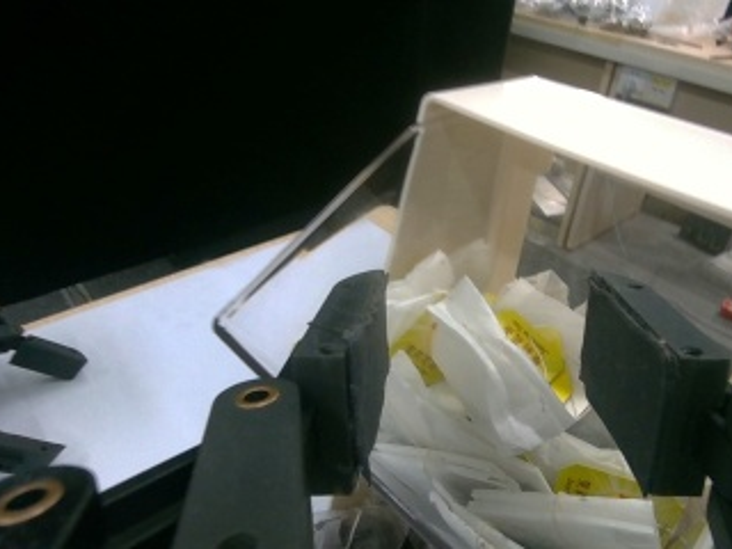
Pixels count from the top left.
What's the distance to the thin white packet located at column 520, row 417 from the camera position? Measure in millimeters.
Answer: 106 mm.
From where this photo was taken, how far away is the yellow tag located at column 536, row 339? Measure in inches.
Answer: 6.7 in.
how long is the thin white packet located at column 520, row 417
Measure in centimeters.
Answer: 3.8 cm.
